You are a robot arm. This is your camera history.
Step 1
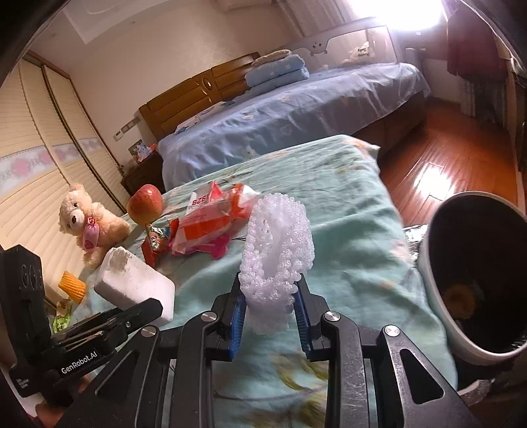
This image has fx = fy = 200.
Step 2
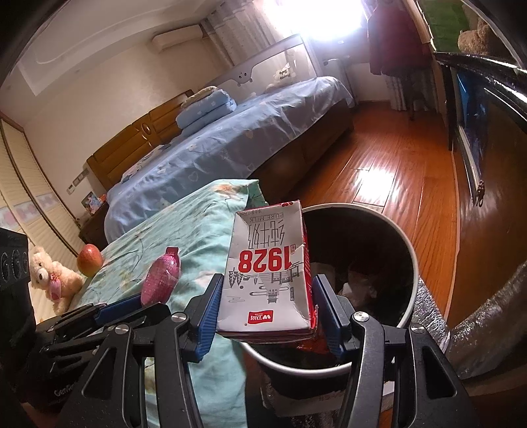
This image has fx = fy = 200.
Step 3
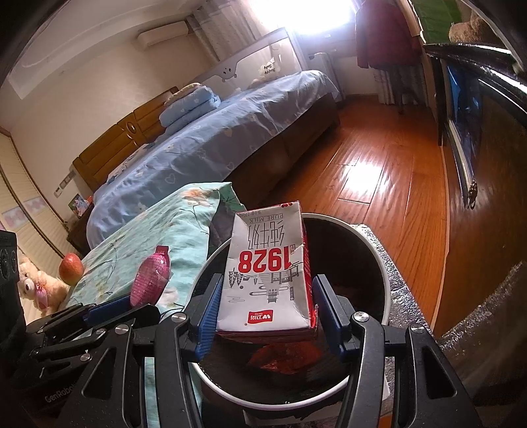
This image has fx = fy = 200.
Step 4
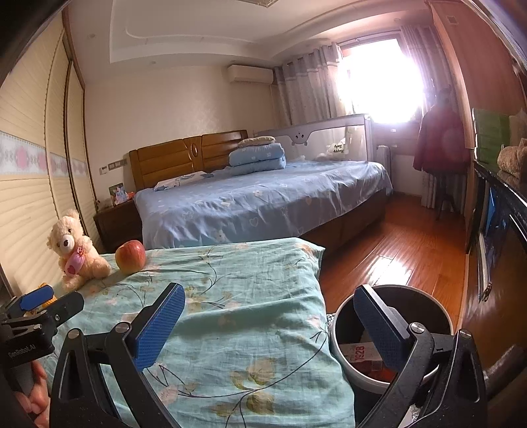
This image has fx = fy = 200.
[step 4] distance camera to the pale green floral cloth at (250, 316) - 27.8 cm
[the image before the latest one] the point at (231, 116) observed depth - 78.9 cm
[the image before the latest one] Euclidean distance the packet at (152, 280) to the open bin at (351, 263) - 19.3 cm
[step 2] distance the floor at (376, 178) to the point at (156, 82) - 300.6 cm
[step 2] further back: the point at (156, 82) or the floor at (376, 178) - the point at (156, 82)
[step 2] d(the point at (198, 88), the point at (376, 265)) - 334.1 cm
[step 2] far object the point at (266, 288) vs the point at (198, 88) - the point at (198, 88)
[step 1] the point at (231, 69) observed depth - 207.0 cm
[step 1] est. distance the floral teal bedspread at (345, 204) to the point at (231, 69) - 282.4 cm
